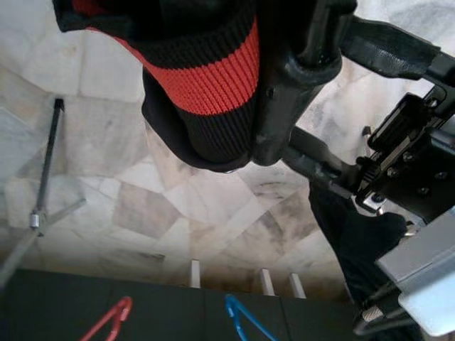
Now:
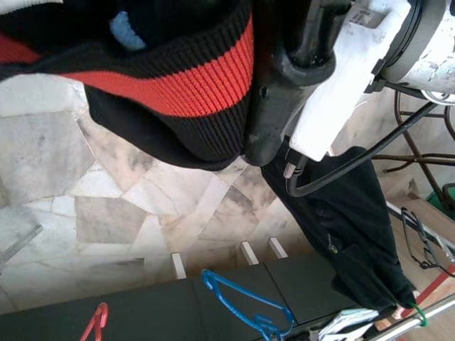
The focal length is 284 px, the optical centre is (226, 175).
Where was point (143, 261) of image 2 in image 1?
[164, 258]
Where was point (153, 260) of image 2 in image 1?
[173, 260]
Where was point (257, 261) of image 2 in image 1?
[272, 293]
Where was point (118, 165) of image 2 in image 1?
[167, 163]
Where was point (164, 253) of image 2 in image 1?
[185, 257]
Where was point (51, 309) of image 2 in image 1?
[72, 279]
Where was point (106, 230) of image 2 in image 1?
[139, 220]
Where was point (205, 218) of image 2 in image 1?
[233, 235]
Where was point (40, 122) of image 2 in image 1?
[113, 108]
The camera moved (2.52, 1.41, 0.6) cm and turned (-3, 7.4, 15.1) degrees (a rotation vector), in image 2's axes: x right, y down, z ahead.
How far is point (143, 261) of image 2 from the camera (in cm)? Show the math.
Match in image 1: (164, 258)
Lens distortion: small
Corrected for the turn = (164, 258) rotated by (3, -7.4, -15.1) degrees = (149, 263)
Shift in x = 149 − 143 = 6 px, too small to triangulate
Depth by eye ≈ 131.5 cm
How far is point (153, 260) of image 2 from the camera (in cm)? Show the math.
Match in image 1: (173, 260)
Lens distortion: small
Corrected for the turn = (173, 260) rotated by (3, -7.4, -15.1) degrees = (158, 262)
Shift in x = 158 − 153 = 5 px, too small to triangulate
Depth by eye ≈ 133.8 cm
